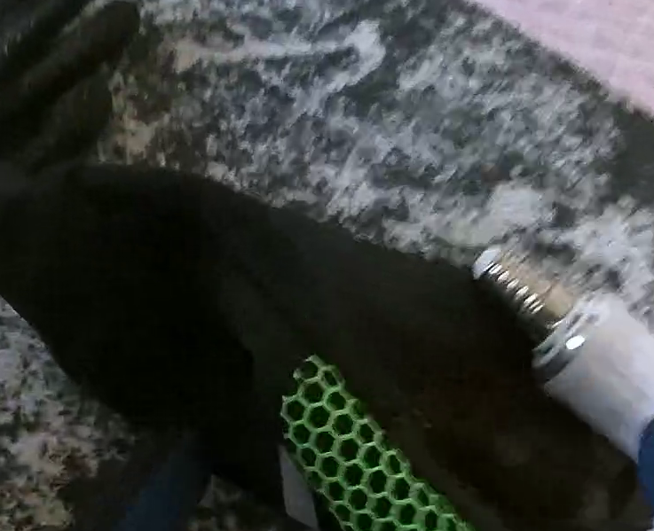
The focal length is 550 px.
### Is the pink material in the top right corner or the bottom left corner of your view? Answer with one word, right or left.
Right

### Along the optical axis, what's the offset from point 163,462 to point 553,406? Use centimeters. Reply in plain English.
3.0 centimetres.

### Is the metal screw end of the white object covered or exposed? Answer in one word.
Exposed

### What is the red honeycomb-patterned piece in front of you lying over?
The honeycomb-patterned piece is green, not red, and it is over a dark area.

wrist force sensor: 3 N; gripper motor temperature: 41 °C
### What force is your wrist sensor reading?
3 N

